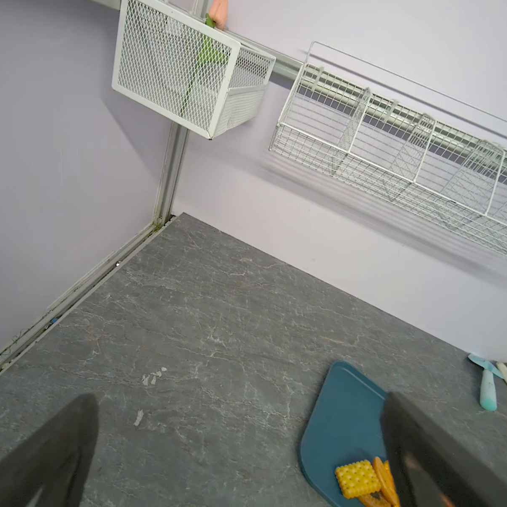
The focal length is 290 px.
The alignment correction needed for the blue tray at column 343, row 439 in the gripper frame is 16.1 cm to the right and 32.6 cm down.
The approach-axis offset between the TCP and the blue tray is 18.9 cm.
